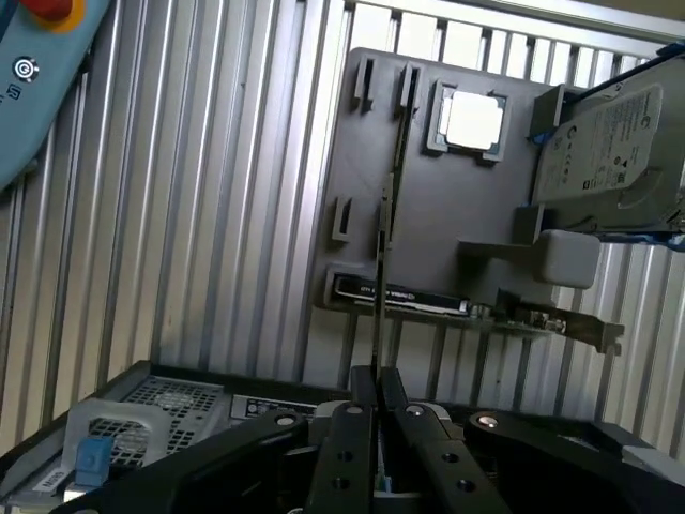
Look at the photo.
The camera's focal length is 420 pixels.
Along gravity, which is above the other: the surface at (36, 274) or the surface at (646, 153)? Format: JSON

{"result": "surface at (646, 153)"}

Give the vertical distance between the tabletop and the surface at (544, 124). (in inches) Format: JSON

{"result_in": 1.5}

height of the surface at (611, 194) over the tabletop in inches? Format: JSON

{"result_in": 4.3}

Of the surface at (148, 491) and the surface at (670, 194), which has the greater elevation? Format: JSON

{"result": "surface at (148, 491)"}

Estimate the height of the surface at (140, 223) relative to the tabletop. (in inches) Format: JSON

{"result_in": 0.0}

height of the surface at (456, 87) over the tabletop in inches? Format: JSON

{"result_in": 0.8}

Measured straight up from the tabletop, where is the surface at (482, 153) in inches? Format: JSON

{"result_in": 0.9}

